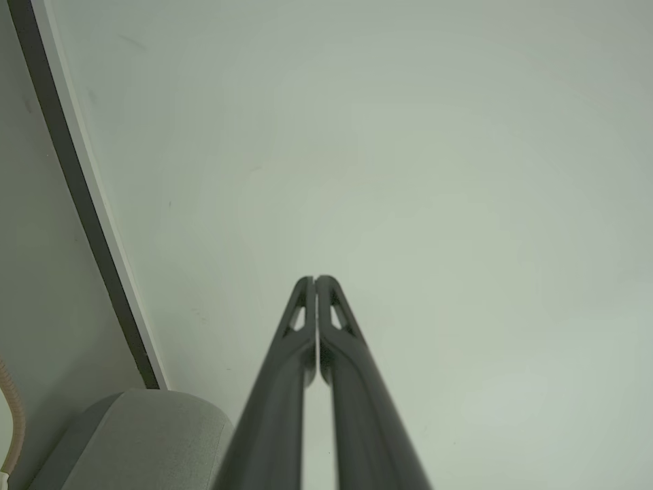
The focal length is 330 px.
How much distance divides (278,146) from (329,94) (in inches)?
4.89

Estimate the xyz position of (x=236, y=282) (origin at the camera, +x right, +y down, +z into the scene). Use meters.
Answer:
(-0.204, 0.086, 0.738)

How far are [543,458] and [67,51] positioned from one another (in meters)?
1.625

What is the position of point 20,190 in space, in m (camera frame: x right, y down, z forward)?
(-0.510, -0.093, 0.512)

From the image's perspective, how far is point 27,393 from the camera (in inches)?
20.15

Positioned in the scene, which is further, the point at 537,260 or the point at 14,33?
the point at 537,260

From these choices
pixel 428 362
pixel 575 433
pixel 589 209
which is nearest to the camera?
pixel 589 209

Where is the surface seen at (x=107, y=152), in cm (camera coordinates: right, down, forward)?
(-41.2, -17.4, 59.9)

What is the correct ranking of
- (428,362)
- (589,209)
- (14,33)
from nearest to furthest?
(14,33)
(589,209)
(428,362)

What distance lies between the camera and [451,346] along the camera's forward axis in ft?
2.705

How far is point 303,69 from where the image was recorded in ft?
1.794

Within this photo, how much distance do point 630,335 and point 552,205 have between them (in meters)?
0.451

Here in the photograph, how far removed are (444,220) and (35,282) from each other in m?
0.768

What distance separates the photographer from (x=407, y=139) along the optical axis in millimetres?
602

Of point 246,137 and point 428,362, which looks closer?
point 246,137

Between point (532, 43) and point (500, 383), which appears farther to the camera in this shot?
point (500, 383)

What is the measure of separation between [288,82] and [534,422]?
44.30 inches

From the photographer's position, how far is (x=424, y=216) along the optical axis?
26.39 inches

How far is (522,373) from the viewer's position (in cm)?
86.8

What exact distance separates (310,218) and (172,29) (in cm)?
39.0

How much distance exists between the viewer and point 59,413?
58.3cm

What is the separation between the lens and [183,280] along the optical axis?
73.5 centimetres

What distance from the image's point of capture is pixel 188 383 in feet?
2.936
